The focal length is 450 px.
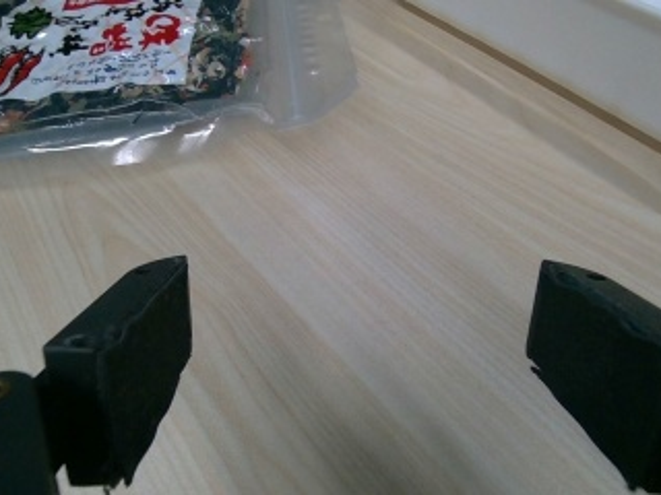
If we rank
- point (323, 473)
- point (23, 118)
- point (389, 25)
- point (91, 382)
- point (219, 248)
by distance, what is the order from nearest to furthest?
point (91, 382)
point (323, 473)
point (219, 248)
point (23, 118)
point (389, 25)

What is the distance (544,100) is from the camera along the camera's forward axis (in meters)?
0.210

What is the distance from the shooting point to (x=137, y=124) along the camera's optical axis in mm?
205

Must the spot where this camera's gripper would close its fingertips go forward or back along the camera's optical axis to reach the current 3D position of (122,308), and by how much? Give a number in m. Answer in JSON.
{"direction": "back", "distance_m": 0.041}

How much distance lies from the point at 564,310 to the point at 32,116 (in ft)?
0.767

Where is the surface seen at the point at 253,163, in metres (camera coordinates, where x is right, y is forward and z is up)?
(-0.035, 0.200, 0.037)

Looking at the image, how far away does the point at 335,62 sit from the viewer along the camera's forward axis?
0.775 feet

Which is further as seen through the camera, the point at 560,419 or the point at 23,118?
the point at 23,118

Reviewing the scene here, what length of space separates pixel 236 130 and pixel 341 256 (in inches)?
3.47

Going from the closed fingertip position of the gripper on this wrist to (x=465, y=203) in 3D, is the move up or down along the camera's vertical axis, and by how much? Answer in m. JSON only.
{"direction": "up", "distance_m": 0.024}

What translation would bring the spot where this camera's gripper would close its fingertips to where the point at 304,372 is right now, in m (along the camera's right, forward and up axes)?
(-0.014, 0.034, -0.034)

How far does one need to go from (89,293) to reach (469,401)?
14.1 cm

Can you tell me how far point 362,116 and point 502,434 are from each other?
145 millimetres

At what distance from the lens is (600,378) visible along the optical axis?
77 mm

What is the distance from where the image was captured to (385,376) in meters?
0.144

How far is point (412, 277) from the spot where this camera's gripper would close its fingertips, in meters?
0.056

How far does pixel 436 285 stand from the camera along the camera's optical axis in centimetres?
16.1

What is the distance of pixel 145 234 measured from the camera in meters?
0.182

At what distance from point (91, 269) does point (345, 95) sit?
14.0 centimetres

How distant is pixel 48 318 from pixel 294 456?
0.347ft

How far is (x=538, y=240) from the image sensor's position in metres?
0.169

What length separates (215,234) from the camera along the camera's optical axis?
0.180 meters

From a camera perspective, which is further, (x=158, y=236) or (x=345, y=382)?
(x=158, y=236)

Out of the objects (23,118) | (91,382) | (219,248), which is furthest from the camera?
(23,118)

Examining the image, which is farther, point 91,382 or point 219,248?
point 219,248

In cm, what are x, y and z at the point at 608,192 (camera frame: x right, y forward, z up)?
(10.9, 17.9, 2.1)

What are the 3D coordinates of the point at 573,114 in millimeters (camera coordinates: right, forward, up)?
(108, 203, 60)
